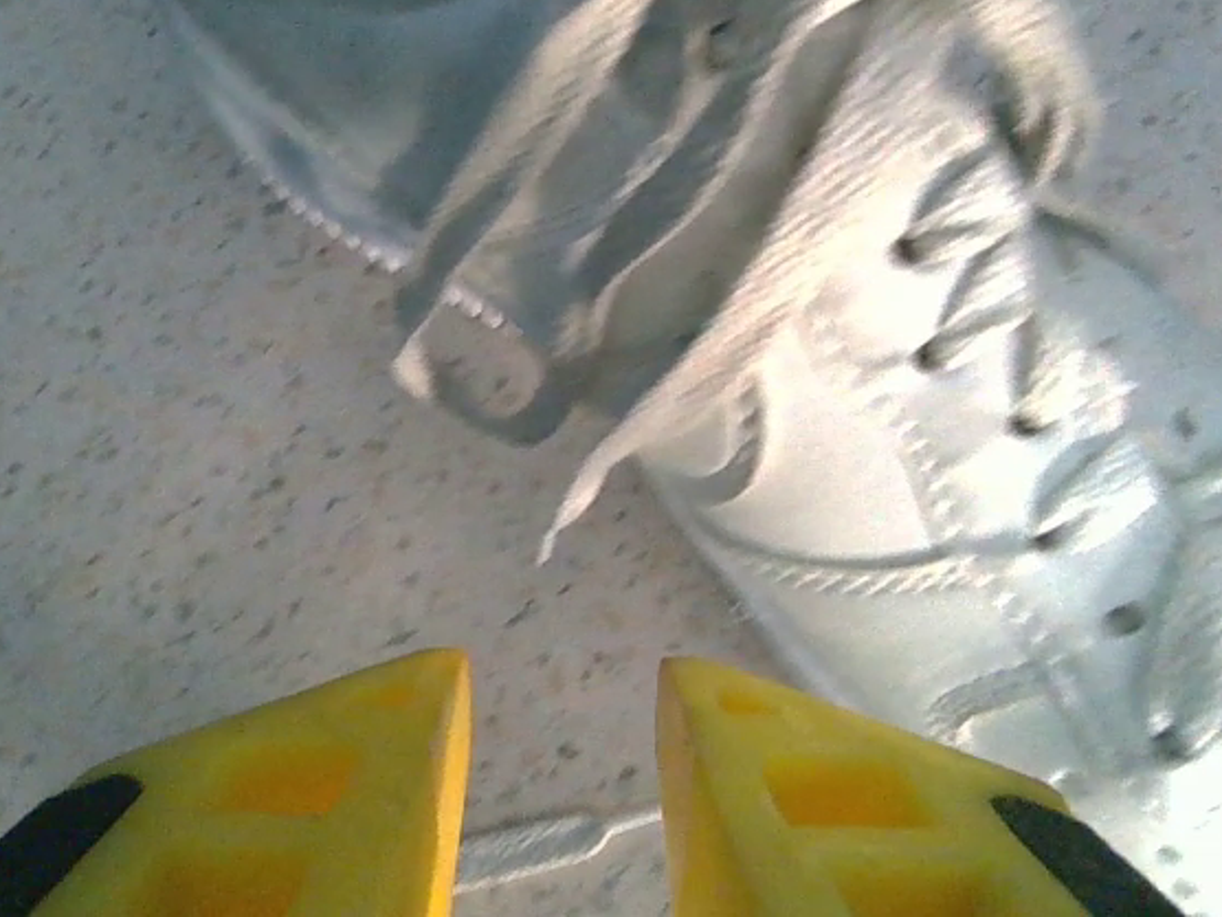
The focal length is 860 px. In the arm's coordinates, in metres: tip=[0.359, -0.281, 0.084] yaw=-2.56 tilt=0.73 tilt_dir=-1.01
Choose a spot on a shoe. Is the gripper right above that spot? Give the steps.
Shoe: at (656, 115)
Spot straight below the gripper: (557, 666)
Offset right in the image ≈ 0.009 m
Offset up in the image ≈ 0.057 m
Image right, in the arm's axes = (cos(yaw), sin(yaw)) = (cos(-2.56), sin(-2.56)) = (-0.836, -0.549)
Image up, in the arm's axes = (-sin(yaw), cos(yaw)) = (0.549, -0.836)
Move = offset right * image right + offset up * image up = 0.009 * (-0.836, -0.549) + 0.057 * (0.549, -0.836) = (0.024, -0.053) m
Target = tip + move = (0.359, -0.281) + (0.024, -0.053) = (0.383, -0.334) m
Distance to move = sqrt(0.024^2 + (-0.053)^2) = 0.058 m
Lined up (within 0.02 m)? 0.058 >= 0.02, so no
